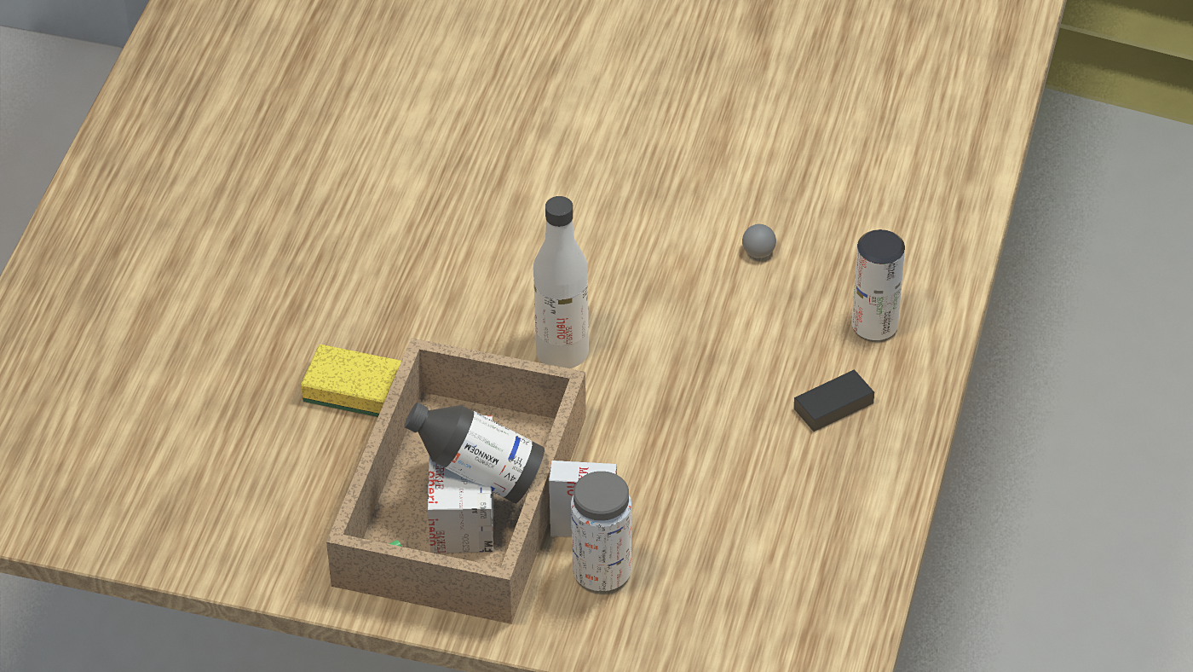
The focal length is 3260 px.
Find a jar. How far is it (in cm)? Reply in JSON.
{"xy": [601, 531], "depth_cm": 338.4}
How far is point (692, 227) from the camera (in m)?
3.832
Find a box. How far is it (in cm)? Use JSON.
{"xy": [833, 400], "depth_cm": 361.9}
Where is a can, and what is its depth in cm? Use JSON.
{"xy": [878, 285], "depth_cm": 363.4}
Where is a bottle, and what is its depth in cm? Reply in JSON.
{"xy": [561, 291], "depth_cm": 358.6}
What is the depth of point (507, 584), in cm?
338.8
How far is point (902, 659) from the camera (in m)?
4.387
